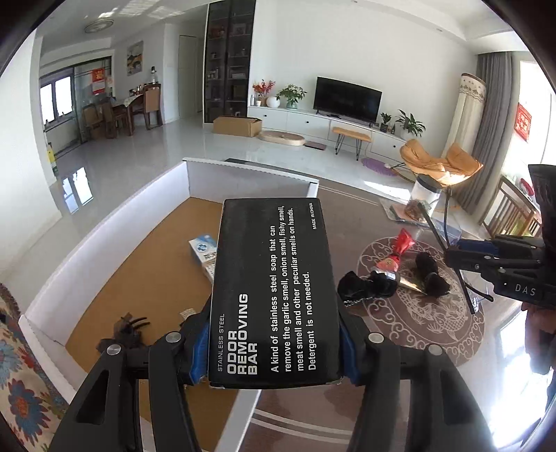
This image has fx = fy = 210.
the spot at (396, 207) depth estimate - 575 mm.
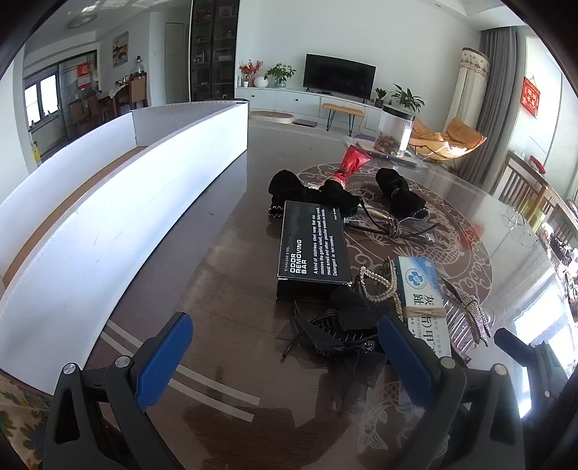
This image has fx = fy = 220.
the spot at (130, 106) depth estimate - 2738 mm.
